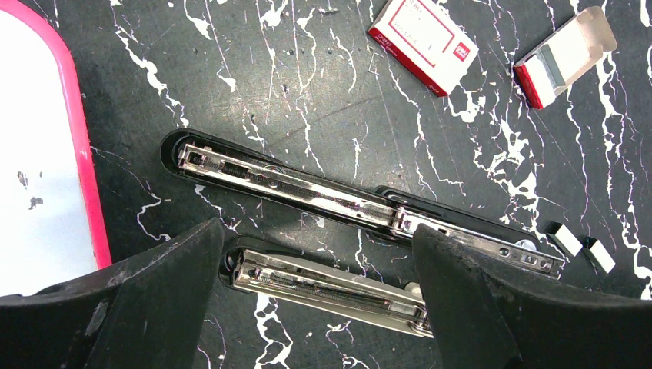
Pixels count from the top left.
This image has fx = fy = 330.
How far is the surface at (339, 64) from me, looking through this camera? (Unit: millimeters) No need to be exact. Don't use digits.
Two hundred twelve millimetres.
Roughly how far is the closed red-and-white box @ (422, 44) from the open box @ (563, 56) in the actual scene? (Unit: millimeters) No need to be exact. Don't use digits.
One hundred twenty-one millimetres.
Distance of the surface at (483, 54) from the lens? (Unit: millimeters) No need to be exact. Don't use digits.
Two hundred thirty-seven millimetres.
Checking: how far is the surface at (84, 280) from the surface at (332, 219)? (Unit: millimeters) No need to be exact. Don't use digits.
One hundred forty-five millimetres.
Camera distance of the surface at (29, 161)? (Unit: millimeters) No need to be exact. Don't use digits.
One hundred twenty-six millimetres.
Is the open box @ (563, 56) farther from the camera than the closed red-and-white box @ (422, 44)?
Yes.
Work out how far the surface at (339, 64) is from the surface at (29, 161). (Unit: millimeters) No need to be exact. Don't use digits.
One hundred sixty-six millimetres.
Which one is closer up, the surface at (84, 280) or the surface at (491, 54)?
The surface at (84, 280).
